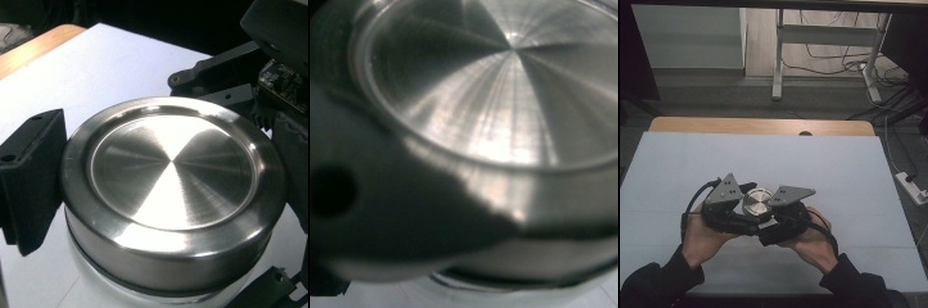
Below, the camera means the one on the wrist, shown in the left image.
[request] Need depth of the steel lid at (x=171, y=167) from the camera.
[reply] approximately 9 centimetres
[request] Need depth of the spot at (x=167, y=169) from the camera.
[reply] approximately 9 centimetres
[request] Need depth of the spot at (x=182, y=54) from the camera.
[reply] approximately 50 centimetres
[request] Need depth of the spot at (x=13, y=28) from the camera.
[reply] approximately 175 centimetres
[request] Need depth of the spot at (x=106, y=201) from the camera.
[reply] approximately 8 centimetres
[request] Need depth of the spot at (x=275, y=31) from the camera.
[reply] approximately 8 centimetres
